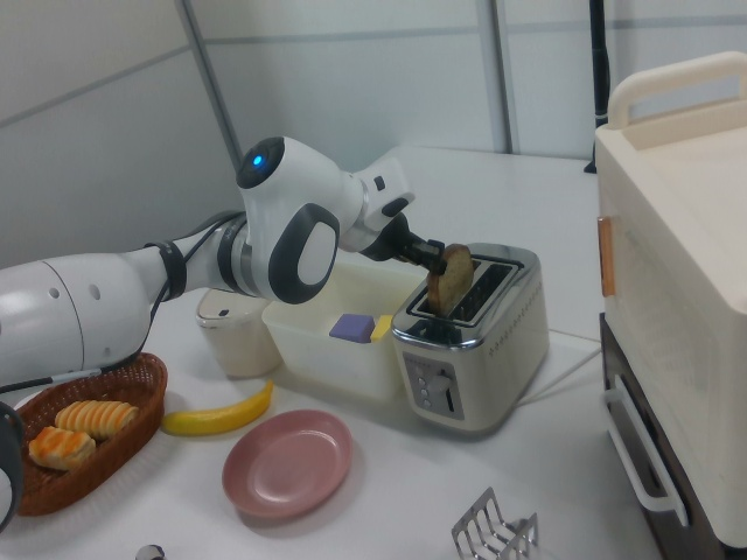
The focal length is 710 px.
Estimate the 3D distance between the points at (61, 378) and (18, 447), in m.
0.079
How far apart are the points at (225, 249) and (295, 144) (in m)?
0.144
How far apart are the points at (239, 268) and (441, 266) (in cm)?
32.6
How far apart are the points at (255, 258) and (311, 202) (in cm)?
8.6
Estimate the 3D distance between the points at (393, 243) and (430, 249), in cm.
5.5
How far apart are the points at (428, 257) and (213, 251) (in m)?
0.283
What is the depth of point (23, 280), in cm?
58.4
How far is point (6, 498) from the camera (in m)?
0.523
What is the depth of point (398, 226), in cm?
89.6
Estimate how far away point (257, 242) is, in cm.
76.8
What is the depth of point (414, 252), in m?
0.924
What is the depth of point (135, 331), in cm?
62.9
